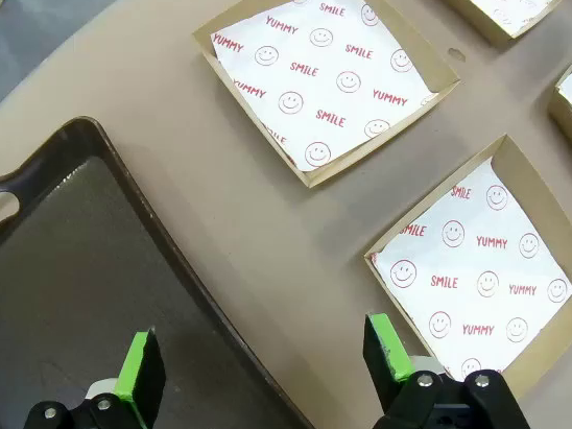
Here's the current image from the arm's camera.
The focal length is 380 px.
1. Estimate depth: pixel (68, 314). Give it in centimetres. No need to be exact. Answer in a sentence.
Pixel (68, 314) sits about 24cm away.
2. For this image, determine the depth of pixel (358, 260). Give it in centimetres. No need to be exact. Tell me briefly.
Close to 25cm.
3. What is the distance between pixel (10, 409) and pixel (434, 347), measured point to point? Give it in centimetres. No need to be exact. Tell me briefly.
Around 34cm, point to point.
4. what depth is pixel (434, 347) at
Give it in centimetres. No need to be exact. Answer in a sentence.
It's roughly 23cm from the lens.
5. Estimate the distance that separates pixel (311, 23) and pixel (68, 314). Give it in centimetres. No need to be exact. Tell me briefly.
Just about 29cm.
